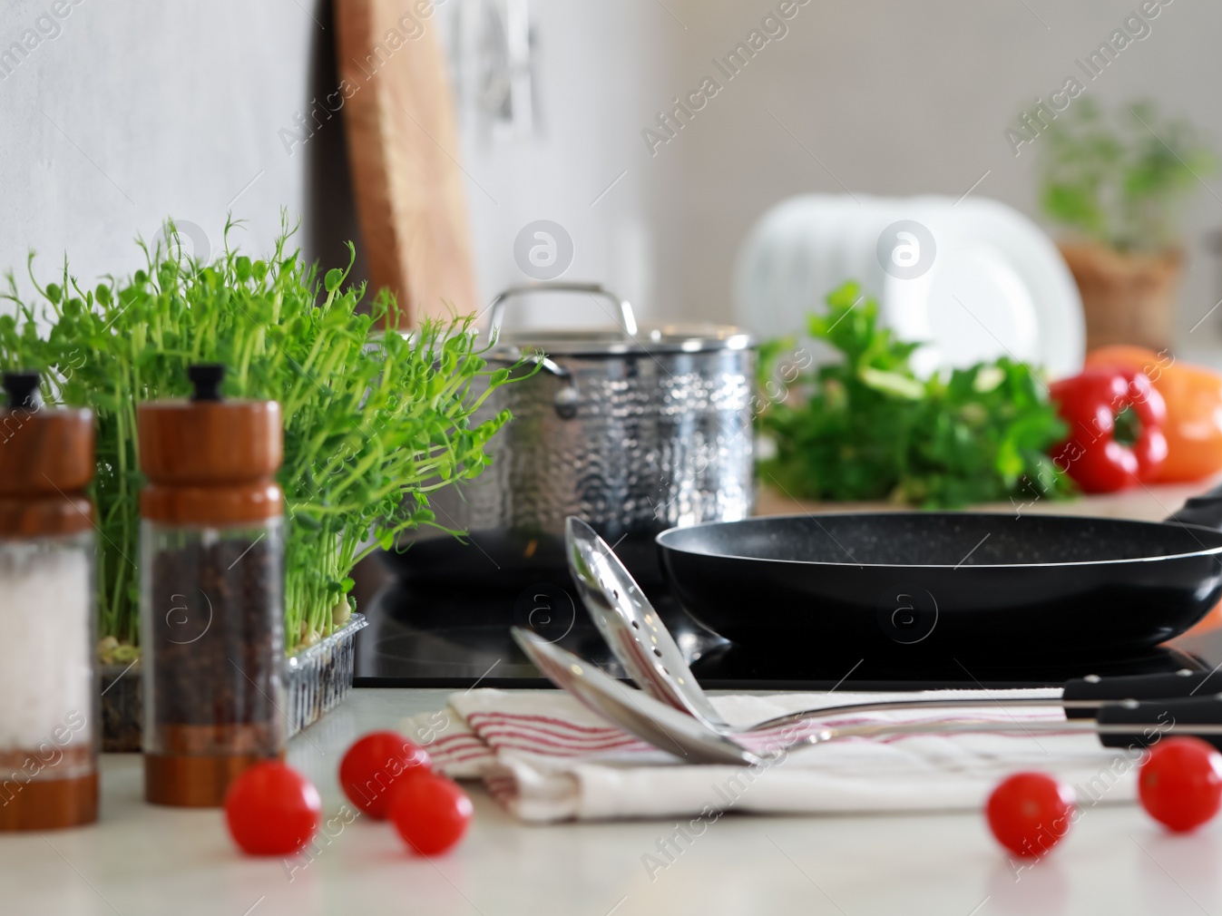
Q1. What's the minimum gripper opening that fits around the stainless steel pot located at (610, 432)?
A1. I'd estimate 17.8cm.

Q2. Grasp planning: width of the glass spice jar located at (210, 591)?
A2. 5.0cm, roughly.

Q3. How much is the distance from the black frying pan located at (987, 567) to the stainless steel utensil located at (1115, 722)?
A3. I'd say 14.5cm.

